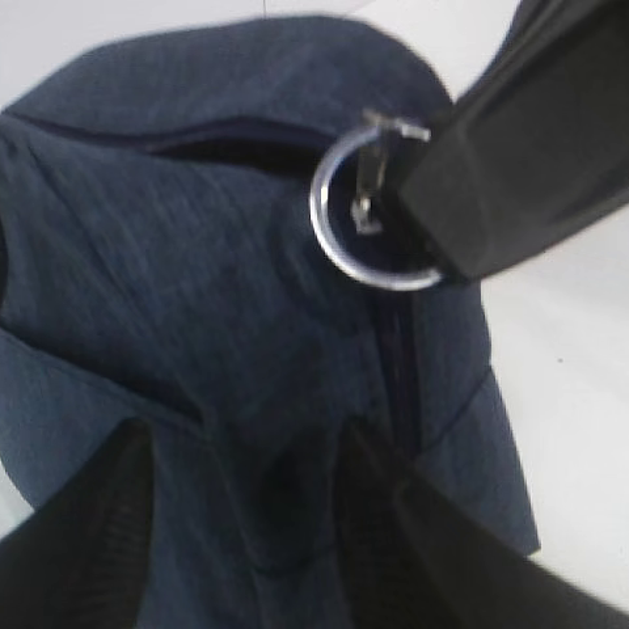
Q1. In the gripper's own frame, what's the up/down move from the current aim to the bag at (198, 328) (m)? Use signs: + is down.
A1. -0.024

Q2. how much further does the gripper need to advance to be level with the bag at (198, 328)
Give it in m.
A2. 0.008

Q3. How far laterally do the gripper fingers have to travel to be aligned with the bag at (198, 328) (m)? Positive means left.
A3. +0.008

